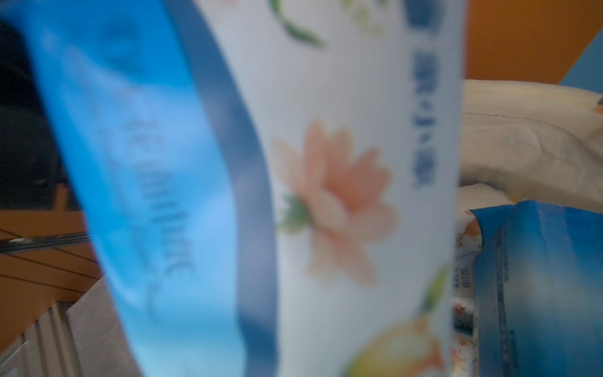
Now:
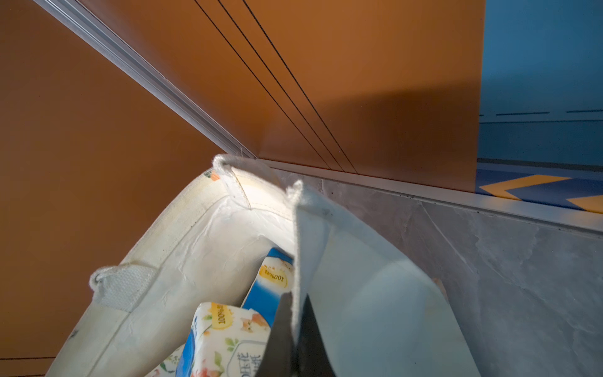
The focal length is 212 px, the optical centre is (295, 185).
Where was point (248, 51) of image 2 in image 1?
out of view
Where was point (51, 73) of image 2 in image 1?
out of view
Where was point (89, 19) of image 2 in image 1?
out of view
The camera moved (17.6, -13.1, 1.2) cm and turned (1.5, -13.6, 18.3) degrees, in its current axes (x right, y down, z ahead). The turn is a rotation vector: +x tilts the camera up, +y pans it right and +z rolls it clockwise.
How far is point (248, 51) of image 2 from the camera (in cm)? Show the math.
Match in image 1: out of view, so can't triangulate
Estimated depth ≈ 30.2 cm
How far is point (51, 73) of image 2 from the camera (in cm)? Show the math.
Match in image 1: out of view, so can't triangulate
Estimated depth ≈ 42.7 cm
